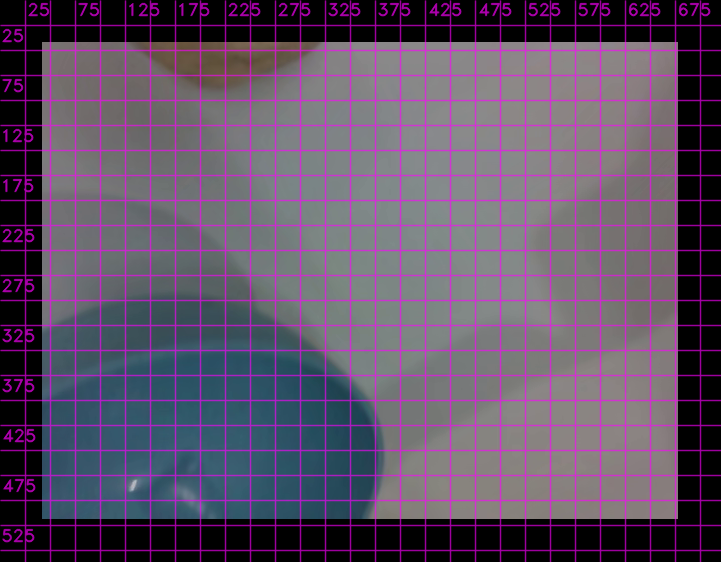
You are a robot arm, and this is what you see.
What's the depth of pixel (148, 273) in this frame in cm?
26.6
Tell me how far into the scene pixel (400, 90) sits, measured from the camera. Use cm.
24.2
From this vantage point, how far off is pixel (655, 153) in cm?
29.5
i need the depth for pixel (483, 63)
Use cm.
24.5
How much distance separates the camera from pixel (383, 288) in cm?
30.1
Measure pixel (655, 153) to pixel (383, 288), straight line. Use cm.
14.7
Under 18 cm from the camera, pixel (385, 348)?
nope
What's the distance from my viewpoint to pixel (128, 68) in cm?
21.3
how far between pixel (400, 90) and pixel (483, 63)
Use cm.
3.6
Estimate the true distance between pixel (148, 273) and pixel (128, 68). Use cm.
8.9
